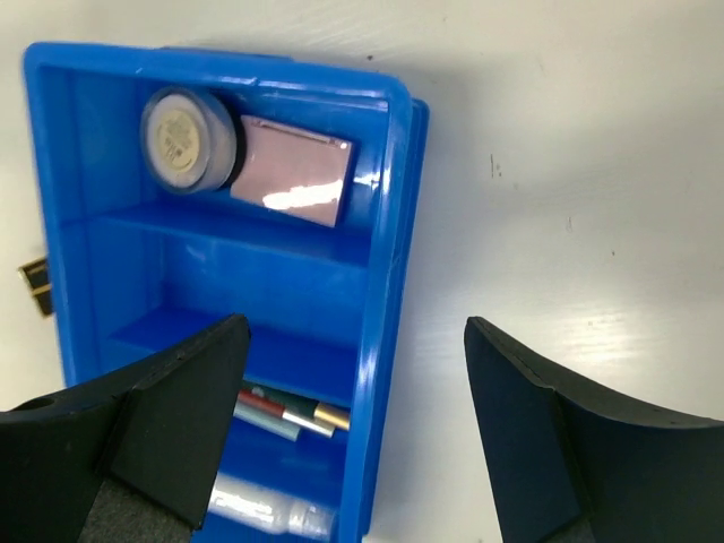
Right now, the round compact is seventeen centimetres from the gripper tips.
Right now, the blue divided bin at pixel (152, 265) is twenty-three centimetres from the gripper tips.
